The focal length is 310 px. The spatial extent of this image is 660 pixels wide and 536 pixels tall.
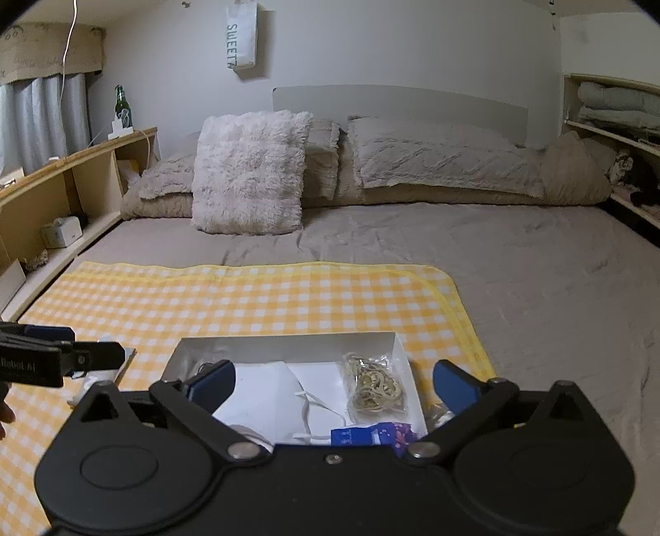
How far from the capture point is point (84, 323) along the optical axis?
48.1 centimetres

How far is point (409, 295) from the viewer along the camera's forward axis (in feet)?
1.838

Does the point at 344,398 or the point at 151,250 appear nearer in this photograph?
the point at 344,398

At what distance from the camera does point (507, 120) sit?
1.095 meters

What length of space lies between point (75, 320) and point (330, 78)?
1.193 metres

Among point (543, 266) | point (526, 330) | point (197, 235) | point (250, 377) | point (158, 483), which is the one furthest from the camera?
point (197, 235)

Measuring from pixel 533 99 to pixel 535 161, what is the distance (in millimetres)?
419

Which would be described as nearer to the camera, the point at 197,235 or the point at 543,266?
the point at 543,266

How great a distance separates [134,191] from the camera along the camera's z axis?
89.4cm

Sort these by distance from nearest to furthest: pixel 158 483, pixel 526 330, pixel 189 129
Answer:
pixel 158 483
pixel 526 330
pixel 189 129

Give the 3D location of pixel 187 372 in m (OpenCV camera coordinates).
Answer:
(-0.219, 0.128, 0.406)

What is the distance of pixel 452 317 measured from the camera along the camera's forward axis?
504 millimetres

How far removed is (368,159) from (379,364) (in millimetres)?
721

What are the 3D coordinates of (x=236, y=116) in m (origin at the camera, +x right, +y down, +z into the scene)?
(-0.302, -0.518, 0.801)

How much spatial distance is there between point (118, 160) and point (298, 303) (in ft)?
3.627

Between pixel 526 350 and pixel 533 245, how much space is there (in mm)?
421

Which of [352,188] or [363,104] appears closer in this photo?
[352,188]

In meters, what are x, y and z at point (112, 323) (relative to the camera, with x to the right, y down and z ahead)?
(-0.449, 0.075, 0.498)

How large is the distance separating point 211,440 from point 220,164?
0.862 m

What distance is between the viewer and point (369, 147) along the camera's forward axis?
0.928 m

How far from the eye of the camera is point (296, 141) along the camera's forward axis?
777 millimetres

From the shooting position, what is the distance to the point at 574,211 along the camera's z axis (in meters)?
0.883

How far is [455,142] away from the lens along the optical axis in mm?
943
